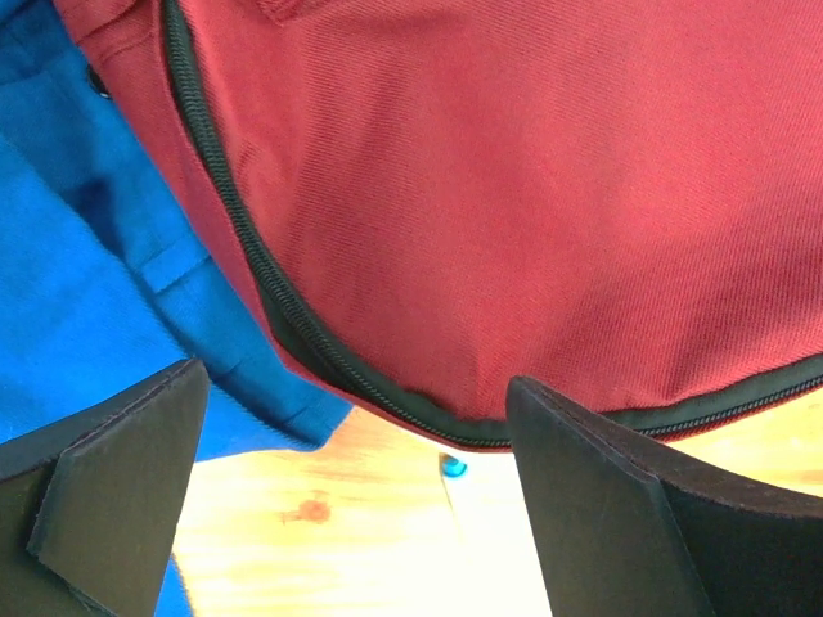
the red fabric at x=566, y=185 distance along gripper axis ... 0.073 m.
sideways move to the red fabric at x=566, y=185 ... 0.071 m right.
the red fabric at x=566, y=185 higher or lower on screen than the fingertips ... Higher.
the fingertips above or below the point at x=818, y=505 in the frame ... Above.
